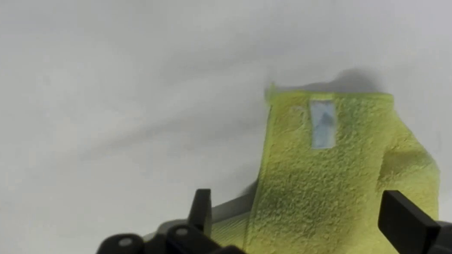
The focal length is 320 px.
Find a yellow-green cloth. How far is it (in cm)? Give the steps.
Pixel: (307, 229)
Edge pixels: (258, 179), (437, 188)
Size in the image = √((437 - 258)² + (188 - 179)²) = 179 px
Physical size ≈ 15.1 cm
Distance = focal length · physical size / size in the image = 320 · 15.1 / 179 = 27.0 cm
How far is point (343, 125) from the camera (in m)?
0.241
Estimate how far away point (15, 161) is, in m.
0.233
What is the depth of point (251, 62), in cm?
23.9
